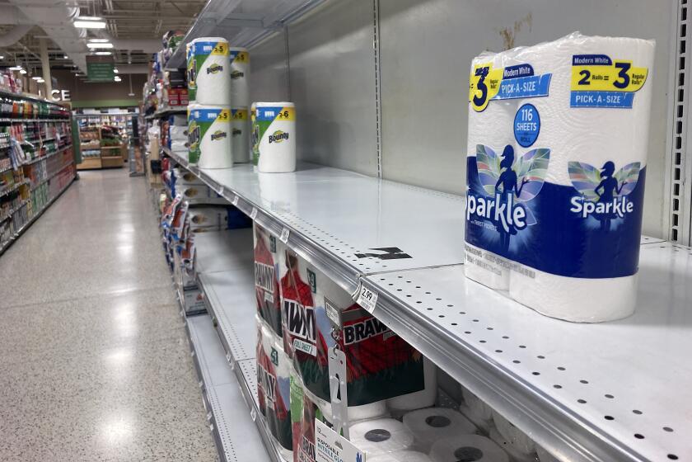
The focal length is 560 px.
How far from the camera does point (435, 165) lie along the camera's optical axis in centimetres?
168

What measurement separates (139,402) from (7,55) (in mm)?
19936

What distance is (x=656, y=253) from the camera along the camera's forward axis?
89 cm

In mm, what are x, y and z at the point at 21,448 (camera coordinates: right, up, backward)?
(-1379, -921, -2355)

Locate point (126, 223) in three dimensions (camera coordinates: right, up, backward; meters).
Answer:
(-2.98, 0.10, -7.55)

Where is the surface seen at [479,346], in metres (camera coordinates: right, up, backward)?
(0.13, -0.12, -0.55)

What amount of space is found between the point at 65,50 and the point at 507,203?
1507cm

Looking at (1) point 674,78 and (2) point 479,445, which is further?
(2) point 479,445

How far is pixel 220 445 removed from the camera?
81.1 inches

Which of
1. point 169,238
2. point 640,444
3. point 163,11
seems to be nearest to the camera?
point 640,444

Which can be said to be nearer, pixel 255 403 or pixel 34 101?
pixel 255 403

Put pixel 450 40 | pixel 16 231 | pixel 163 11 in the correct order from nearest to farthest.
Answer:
pixel 450 40 → pixel 16 231 → pixel 163 11

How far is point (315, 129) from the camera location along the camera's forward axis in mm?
2738

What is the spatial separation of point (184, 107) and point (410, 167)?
7.78 ft

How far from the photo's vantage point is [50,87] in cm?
1445

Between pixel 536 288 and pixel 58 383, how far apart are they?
9.79 ft

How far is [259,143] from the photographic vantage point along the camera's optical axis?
226 centimetres

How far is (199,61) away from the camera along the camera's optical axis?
8.21 ft

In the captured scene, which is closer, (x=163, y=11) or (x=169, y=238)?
(x=169, y=238)

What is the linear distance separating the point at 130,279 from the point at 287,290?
12.8 feet

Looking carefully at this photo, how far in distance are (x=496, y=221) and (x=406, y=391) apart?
64cm

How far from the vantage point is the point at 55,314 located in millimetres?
4016

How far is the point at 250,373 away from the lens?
6.37 feet
